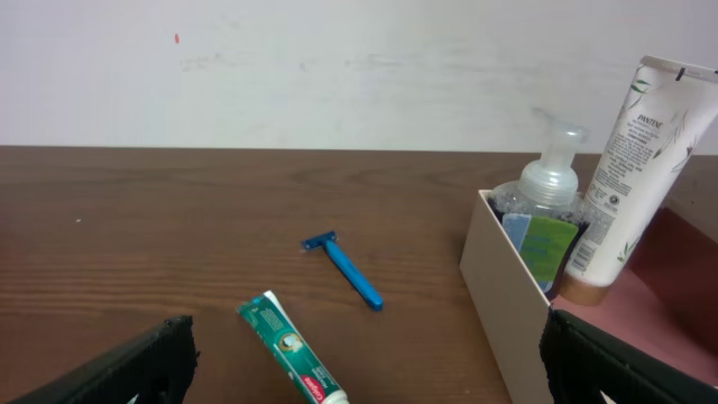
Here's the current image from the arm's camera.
Operator: What's the image-vertical offset of the tube near (669, 110) from the gripper's line in the wrist camera, in cm?
Robot: Up: 1.9cm.
Operator: In the left-right direction, how far is the tube near (669, 110) from the fingers, in cm?
Robot: Right: 21.7cm.
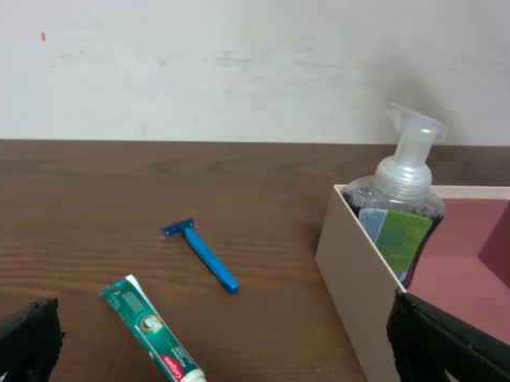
Operator: In the left-right direction, how far is the toothpaste tube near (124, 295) from the fingers, in cm?
Robot: Left: 8.0cm.
